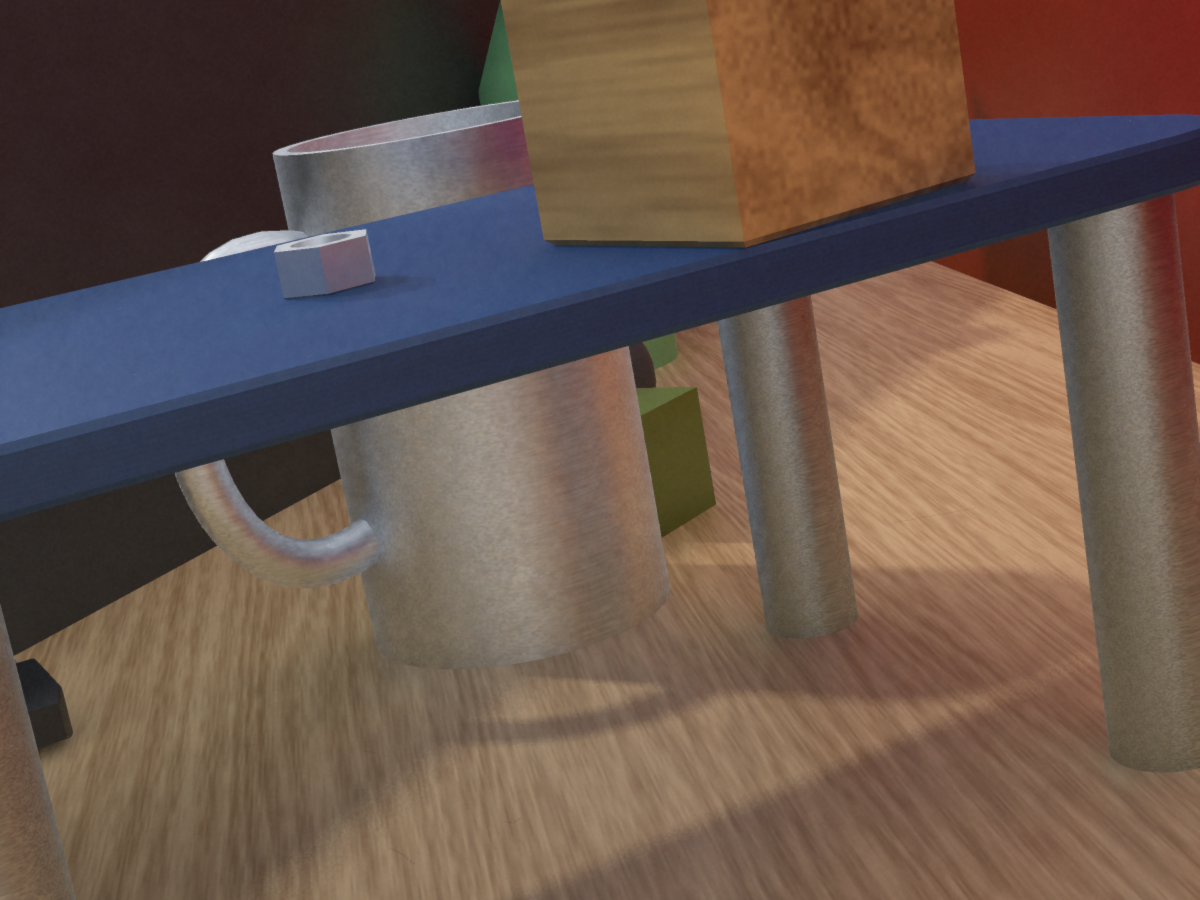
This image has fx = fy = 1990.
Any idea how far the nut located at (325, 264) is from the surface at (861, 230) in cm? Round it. Roughly 7cm in a straight line.
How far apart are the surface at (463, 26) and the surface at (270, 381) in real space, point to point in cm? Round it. Around 46cm, point to point.
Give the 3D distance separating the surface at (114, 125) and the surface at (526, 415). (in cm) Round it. They're about 18cm apart.
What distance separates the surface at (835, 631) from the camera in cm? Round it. Depth: 39cm.
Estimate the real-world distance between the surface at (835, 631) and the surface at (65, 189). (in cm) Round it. They're about 23cm apart.
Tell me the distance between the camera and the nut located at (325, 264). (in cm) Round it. 27cm.
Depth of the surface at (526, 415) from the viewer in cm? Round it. Its depth is about 39cm.
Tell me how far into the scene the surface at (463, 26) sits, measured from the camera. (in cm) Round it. I'd estimate 66cm.
